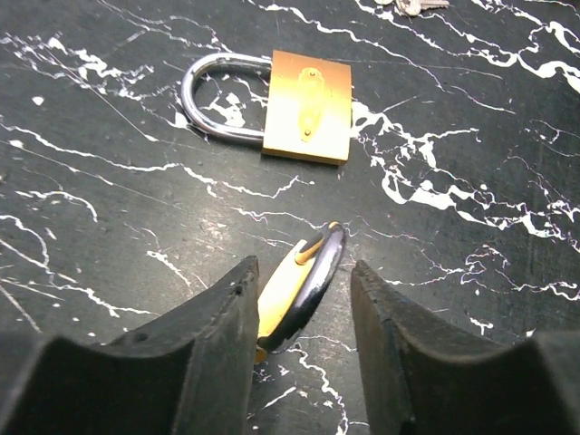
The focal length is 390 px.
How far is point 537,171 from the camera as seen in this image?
27.1 cm

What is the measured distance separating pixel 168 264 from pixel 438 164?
0.180m

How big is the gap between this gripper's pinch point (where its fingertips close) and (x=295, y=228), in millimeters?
77

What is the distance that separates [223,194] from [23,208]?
9.9 centimetres

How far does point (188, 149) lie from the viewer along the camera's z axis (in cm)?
22.6

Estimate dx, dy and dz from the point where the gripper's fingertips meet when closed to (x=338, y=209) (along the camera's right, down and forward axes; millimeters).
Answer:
(23, -24, 84)

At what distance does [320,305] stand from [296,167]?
82mm

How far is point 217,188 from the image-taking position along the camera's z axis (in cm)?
22.3

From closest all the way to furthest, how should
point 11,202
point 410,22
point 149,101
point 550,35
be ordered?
point 11,202, point 149,101, point 410,22, point 550,35

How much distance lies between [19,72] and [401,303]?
23.6 centimetres

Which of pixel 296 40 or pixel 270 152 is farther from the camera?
pixel 296 40

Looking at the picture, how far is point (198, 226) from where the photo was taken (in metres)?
0.215

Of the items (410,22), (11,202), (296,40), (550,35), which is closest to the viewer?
(11,202)

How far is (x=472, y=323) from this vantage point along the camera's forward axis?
0.230 metres

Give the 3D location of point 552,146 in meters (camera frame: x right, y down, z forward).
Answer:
(0.196, -0.053, 0.281)

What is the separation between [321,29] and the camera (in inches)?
10.56

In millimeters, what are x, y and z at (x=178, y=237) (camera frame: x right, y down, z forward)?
(-59, 11, 212)

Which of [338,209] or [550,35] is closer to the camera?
[338,209]

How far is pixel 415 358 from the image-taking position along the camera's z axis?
0.060 meters

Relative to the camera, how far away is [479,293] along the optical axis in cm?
23.6

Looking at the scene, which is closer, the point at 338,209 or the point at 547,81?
the point at 338,209

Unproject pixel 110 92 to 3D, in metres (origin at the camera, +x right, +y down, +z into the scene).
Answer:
(-0.101, -0.071, 0.227)

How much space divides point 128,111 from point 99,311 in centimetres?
11.0

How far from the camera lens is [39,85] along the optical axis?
0.723 ft

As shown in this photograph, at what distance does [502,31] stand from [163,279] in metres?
0.313

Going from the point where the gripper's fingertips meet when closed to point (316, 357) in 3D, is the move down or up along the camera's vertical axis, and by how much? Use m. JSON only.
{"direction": "down", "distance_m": 0.055}

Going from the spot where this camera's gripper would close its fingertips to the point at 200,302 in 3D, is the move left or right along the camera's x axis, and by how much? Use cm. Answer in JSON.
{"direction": "left", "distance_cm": 2.9}
